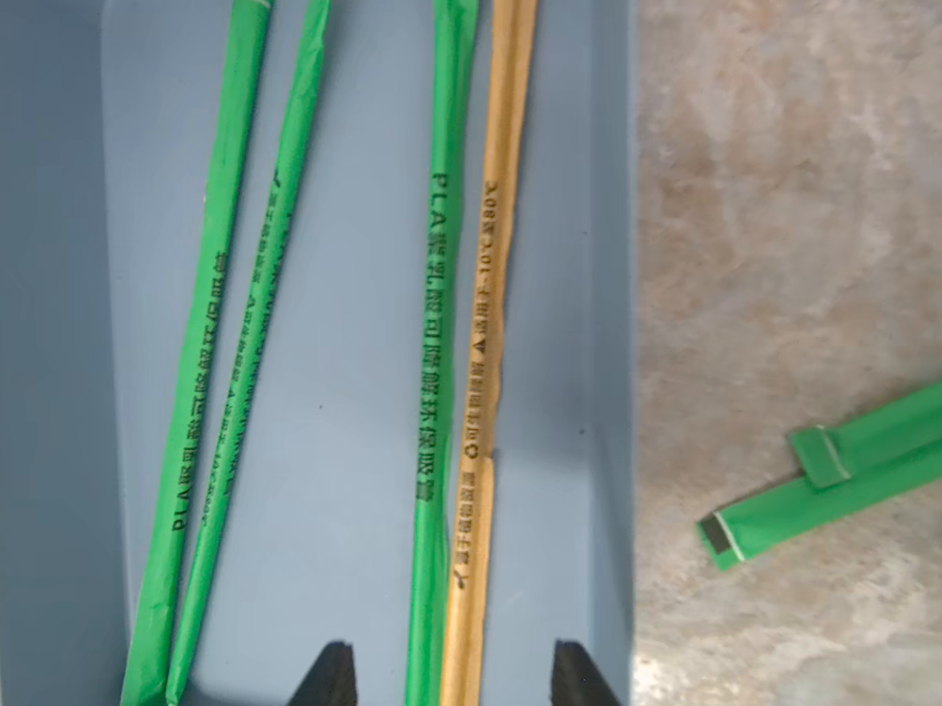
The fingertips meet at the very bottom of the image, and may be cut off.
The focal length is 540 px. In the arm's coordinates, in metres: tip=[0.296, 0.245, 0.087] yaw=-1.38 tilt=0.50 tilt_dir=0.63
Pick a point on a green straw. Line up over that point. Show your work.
Green straw: at (313, 42)
Going straight down, the gripper lands at: (523, 539)
Gap right in the image ≈ -0.062 m
Gap up in the image ≈ 0.139 m
Image right, in the arm's axes = (cos(yaw), sin(yaw)) = (cos(-1.38), sin(-1.38)) = (0.190, -0.982)
Image up, in the arm's axes = (-sin(yaw), cos(yaw)) = (0.982, 0.190)
Move = gap right × image right + gap up × image up = -0.062 × (0.190, -0.982) + 0.139 × (0.982, 0.190) = (0.125, 0.087) m
Target = tip + move = (0.296, 0.245) + (0.125, 0.087) = (0.421, 0.332) m
Length of the move = √(0.125² + 0.087²) = 0.152 m
Lined up already (within 0.02 m)? 0.152 ≥ 0.02, so no
